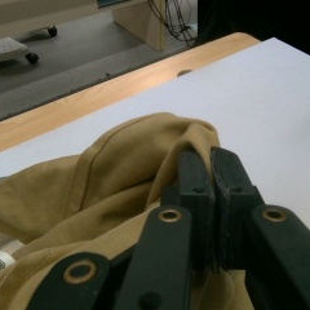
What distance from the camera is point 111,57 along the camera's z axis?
177.8 centimetres

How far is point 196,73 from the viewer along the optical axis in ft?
1.826

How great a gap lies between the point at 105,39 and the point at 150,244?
6.799ft

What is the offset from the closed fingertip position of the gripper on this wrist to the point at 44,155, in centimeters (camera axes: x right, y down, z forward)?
(-17.9, -0.7, 30.9)

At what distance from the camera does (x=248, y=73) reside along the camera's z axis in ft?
1.817

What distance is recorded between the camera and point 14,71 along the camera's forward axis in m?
1.688

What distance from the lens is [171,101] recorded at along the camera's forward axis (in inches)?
19.58

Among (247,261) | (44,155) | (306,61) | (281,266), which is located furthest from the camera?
(306,61)

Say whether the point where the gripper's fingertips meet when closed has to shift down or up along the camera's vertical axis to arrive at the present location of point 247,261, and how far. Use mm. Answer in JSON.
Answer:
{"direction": "down", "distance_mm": 22}

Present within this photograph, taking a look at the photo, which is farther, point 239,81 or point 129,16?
point 129,16

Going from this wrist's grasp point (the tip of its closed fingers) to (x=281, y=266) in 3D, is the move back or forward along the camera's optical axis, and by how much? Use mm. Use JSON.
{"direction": "back", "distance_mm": 58}

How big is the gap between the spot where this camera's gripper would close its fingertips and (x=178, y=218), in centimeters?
4.4

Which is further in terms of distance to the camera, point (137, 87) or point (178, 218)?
point (137, 87)

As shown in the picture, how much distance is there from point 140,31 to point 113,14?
1.166ft

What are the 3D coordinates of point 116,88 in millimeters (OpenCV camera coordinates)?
(-74, -131, 559)

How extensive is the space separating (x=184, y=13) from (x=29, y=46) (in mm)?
1033

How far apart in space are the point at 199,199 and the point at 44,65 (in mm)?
1869

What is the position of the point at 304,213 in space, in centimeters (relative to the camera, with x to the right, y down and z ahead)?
(19.0, 7.5, 34.1)

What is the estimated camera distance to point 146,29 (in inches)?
72.47

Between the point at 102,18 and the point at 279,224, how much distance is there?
2.378 m

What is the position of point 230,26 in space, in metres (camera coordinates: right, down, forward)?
(0.416, -0.708, 1.511)

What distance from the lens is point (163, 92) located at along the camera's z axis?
515mm

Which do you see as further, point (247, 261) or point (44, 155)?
point (44, 155)

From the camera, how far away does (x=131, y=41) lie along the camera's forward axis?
6.265 feet

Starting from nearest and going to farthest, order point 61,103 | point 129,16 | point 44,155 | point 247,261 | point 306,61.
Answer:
1. point 247,261
2. point 44,155
3. point 61,103
4. point 306,61
5. point 129,16

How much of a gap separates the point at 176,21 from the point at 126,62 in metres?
0.466

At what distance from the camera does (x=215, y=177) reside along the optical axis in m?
0.091
